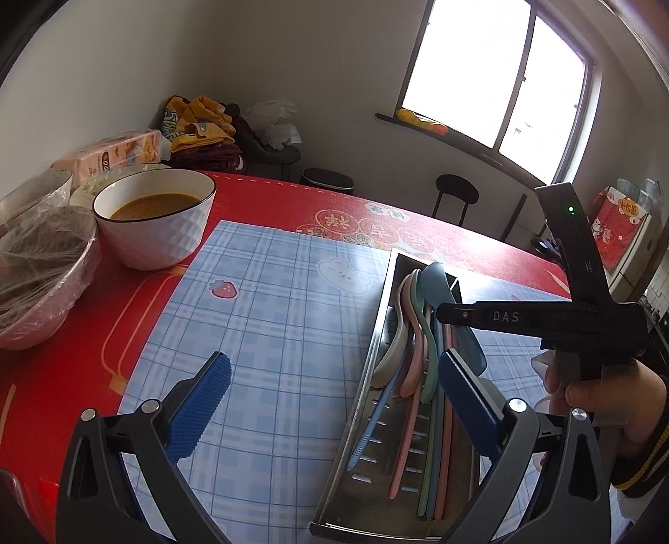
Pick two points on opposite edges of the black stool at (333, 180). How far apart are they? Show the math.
Real size ≈ 22.4 cm
Endpoints: (302, 174), (354, 185)
Size in the image = √((354 − 302)² + (185 − 174)²) = 53 px
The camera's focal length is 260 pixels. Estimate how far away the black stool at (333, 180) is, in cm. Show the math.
Depth = focal length × real size / size in the image = 260 × 22.4 / 53 = 109.9 cm
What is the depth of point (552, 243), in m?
1.13
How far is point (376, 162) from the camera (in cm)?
113.7
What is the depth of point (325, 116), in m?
1.00
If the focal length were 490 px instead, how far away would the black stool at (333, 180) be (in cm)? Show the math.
Depth = focal length × real size / size in the image = 490 × 22.4 / 53 = 207.1 cm
